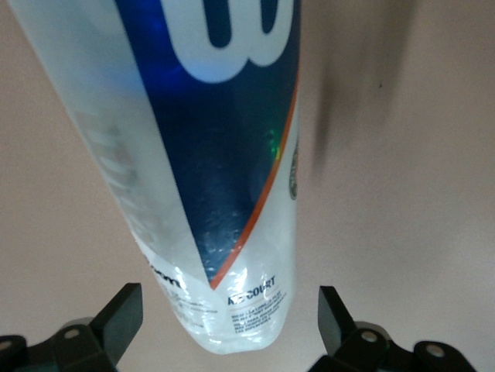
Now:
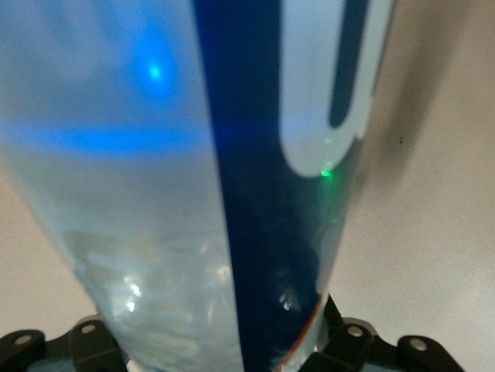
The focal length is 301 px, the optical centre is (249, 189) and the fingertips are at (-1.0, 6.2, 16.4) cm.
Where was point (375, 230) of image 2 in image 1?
[366, 171]
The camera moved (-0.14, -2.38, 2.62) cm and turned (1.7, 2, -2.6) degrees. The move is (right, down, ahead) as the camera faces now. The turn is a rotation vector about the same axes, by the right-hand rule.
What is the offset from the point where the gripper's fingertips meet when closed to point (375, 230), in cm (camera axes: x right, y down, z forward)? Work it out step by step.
In image 1: (366, 171)
Lens distortion: small
Without the rotation = (366, 171) rotated by (-1.7, -2, 2.6) degrees = (354, 185)
Parallax in y = 185 - 230 = -45 px
Pixels from centre = 185 - 189 = -4 px
Depth = (focal length * move down - pixels from centre * move ahead) / parallax = (301 * (-2.38) - (-4) * 2.62) / (-45) = (-716.38 - (-10.48)) / (-45) = -705.9 / (-45) = 15.7 cm
Right of the camera = (x - centre x) * depth / focal length = (375 - 249) * 15.7 / 301 = 6.6 cm
Down from the camera = (y - centre y) * depth / focal length = (230 - 189) * 15.7 / 301 = 2.1 cm
From the fingertips = (right, down, depth) - fingertips = (6.6, 2.1, 15.7) - (-1.0, 6.2, 16.4) = (7.6, -4.1, -0.7) cm
Is that point where the fingertips would close? no
